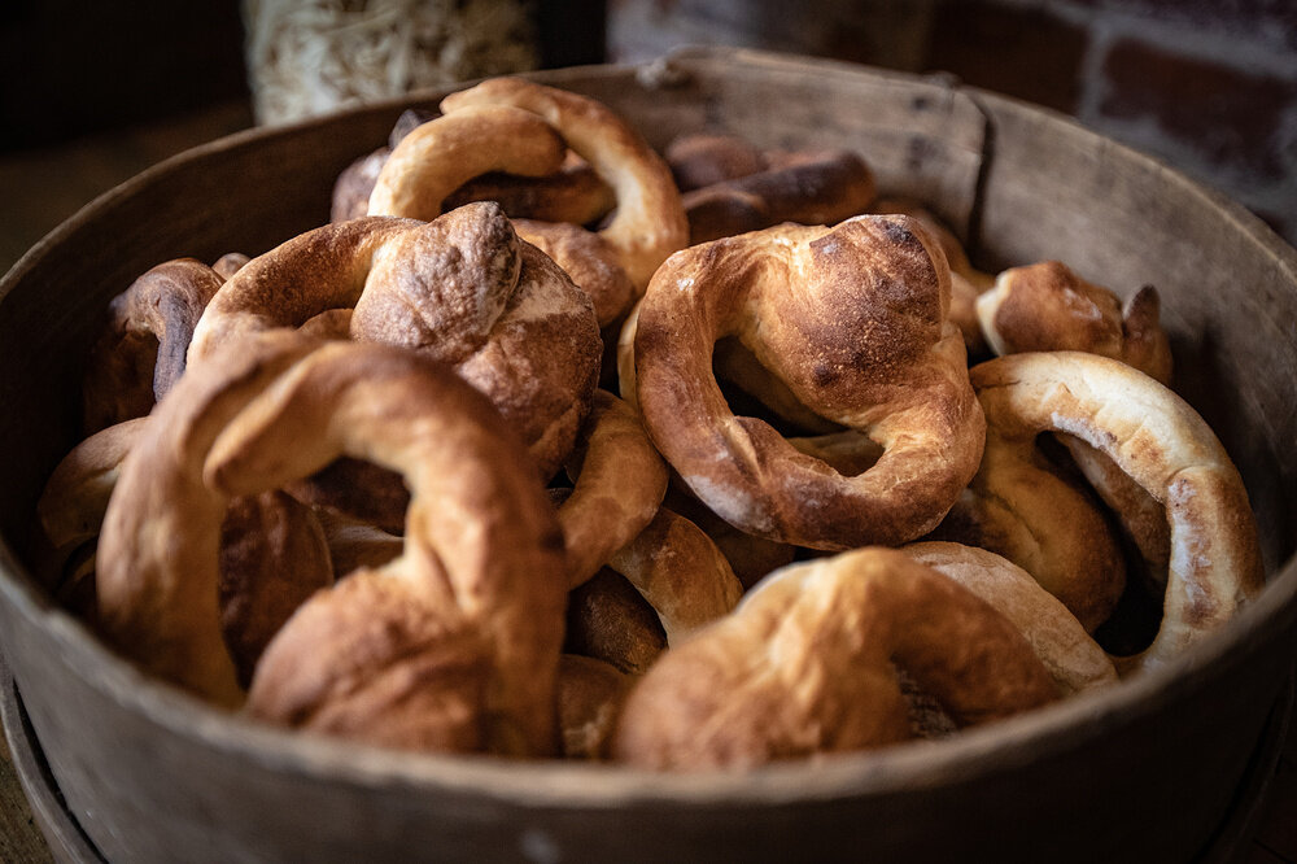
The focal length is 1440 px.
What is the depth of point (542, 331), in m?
0.47
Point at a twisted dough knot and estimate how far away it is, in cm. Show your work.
Position in the image: (374, 622)
Edges: (136, 450), (557, 660)
Span in pixels = √((557 - 136)² + (660 - 450)²) = 470 px
Real span ≈ 12.5 cm
Depth = focal length · real span / span in pixels = 1440 · 12.5 / 470 = 38.3 cm
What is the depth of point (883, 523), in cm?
47.2
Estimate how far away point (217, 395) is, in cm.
38.6
